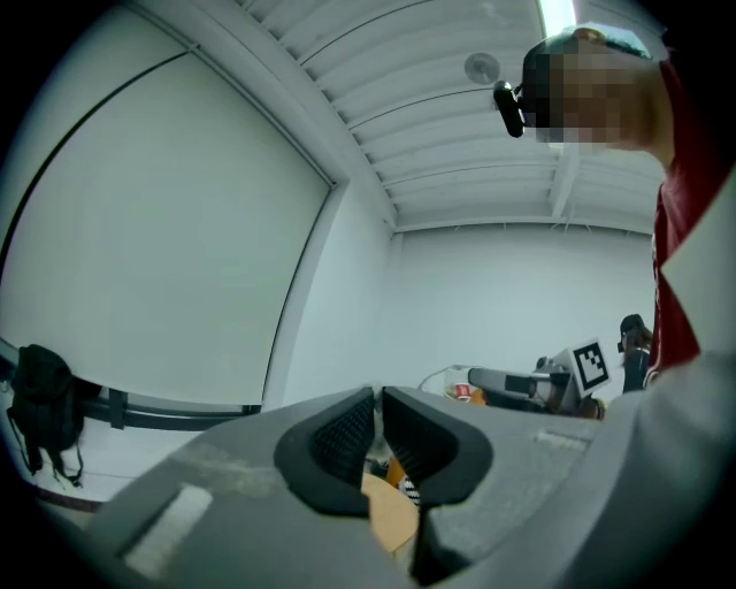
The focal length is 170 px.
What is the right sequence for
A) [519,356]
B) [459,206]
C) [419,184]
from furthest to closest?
[459,206] > [419,184] > [519,356]

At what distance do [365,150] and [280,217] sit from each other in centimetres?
112.7

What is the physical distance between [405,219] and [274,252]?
66.95 inches

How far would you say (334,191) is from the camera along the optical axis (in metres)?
1.516

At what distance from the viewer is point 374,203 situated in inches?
72.77

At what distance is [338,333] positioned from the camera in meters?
1.381

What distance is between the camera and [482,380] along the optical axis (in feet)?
0.608

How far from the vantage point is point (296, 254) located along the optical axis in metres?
1.242

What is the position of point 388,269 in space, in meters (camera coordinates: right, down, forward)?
(0.211, -0.337, 2.161)

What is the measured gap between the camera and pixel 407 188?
5.824 ft

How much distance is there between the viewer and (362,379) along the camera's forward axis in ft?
5.554

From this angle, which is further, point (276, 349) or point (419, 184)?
point (419, 184)

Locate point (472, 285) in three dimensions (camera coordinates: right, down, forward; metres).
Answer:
(1.064, -0.112, 1.683)

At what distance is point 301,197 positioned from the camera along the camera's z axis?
1251 mm

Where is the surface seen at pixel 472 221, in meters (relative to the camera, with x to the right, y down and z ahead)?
(1.174, -0.878, 1.768)

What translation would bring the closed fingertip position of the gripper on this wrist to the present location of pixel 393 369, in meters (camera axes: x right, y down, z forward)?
(0.227, 0.717, 1.618)

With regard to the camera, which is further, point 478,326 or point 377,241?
point 377,241

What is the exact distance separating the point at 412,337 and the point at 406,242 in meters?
1.257

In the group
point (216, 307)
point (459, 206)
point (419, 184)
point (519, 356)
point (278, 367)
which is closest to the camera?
point (216, 307)

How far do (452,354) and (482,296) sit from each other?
67.2 cm

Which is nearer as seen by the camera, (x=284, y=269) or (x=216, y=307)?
(x=216, y=307)

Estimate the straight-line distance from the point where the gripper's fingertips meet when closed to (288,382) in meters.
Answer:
1.096

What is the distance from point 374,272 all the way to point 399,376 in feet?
3.768

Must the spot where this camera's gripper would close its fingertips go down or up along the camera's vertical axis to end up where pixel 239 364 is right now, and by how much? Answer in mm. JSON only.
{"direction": "down", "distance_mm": 357}

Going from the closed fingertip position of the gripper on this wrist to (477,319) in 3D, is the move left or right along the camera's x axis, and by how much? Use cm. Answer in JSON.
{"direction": "right", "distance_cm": 104.1}

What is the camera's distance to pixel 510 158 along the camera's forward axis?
108.8 cm

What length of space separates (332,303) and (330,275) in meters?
0.215
